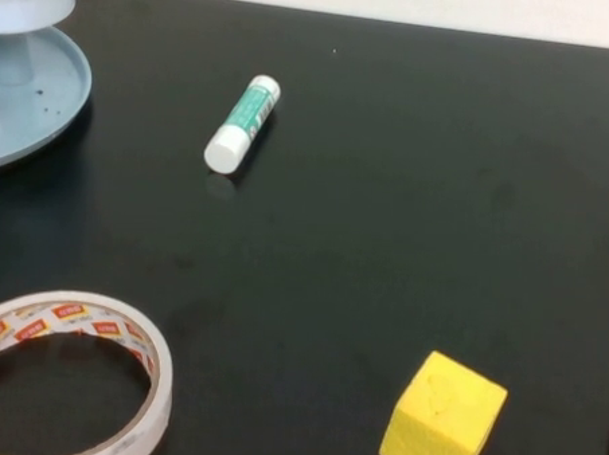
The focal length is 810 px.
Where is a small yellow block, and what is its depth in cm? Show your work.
Location: (447, 412)
Edge pixels: (398, 401), (482, 446)
Size in the image = √((482 − 398)² + (446 − 401)²) = 95 px
Physical size ≈ 3.8 cm
Depth = focal length × physical size / size in the image = 810 × 3.8 / 95 = 32.4 cm
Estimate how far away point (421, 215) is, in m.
0.491
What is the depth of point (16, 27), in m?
0.456
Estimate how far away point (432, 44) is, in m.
0.652
